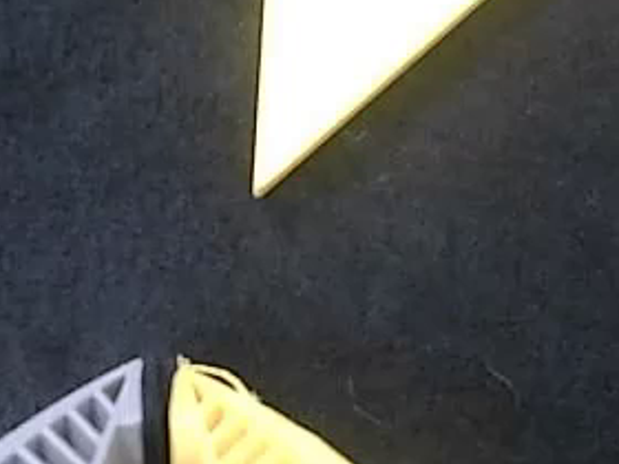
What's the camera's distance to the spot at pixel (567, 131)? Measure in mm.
Around 139 millimeters
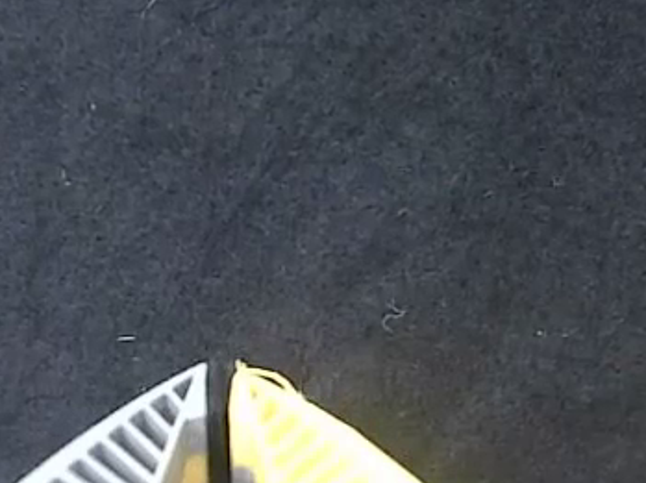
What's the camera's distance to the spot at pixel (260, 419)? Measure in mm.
Around 120 millimeters
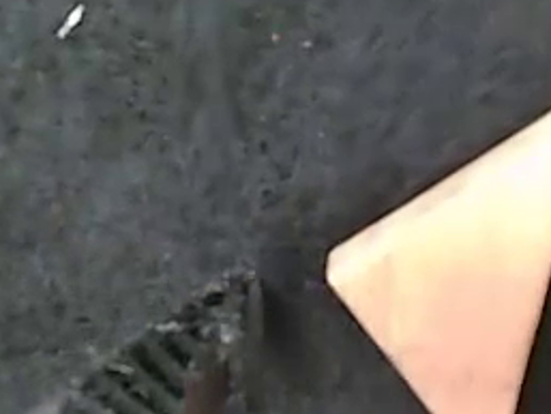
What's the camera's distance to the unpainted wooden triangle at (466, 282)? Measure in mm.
Around 121 millimeters
